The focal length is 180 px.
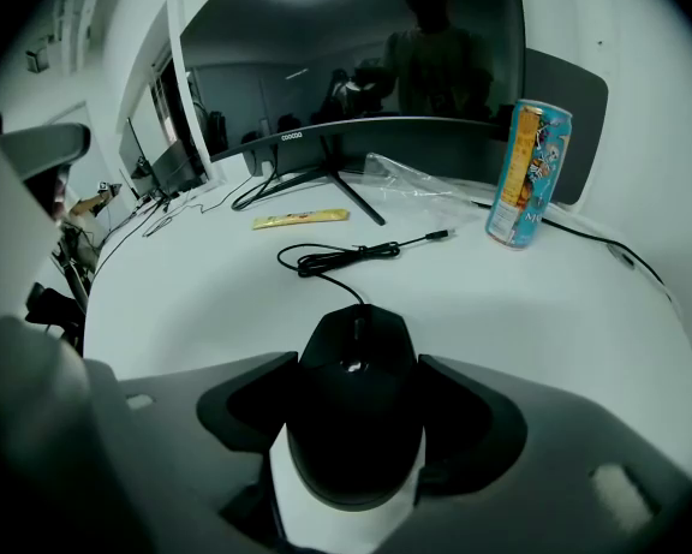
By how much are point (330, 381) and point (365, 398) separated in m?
0.019

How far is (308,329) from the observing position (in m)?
0.132

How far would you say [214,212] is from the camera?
0.366 m

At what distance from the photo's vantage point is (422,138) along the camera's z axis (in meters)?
0.236

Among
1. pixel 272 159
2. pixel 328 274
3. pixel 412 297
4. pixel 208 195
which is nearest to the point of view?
pixel 412 297

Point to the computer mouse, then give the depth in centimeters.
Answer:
[355,418], 7.3 centimeters

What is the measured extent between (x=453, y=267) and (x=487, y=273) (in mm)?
32

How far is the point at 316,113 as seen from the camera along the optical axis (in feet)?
0.645

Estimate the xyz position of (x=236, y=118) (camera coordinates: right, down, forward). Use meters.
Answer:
(-0.218, -0.298, 0.247)

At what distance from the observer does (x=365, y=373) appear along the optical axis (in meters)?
0.088

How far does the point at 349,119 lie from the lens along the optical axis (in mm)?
187

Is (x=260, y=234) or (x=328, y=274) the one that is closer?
(x=328, y=274)

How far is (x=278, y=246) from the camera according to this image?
212 millimetres

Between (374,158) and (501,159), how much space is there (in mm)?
217

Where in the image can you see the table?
(547, 311)

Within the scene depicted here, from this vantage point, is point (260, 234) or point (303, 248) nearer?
point (303, 248)

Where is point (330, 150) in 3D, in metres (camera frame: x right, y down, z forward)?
(-0.034, -0.255, 0.319)

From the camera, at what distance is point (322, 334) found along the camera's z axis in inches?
4.43

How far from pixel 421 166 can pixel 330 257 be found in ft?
0.842
